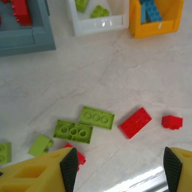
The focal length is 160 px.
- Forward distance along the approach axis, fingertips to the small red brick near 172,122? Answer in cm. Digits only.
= 19.3
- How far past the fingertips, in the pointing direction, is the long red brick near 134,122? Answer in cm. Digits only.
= 18.6
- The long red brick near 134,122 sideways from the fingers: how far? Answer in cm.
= right 3.0
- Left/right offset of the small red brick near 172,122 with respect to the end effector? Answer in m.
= right 0.105
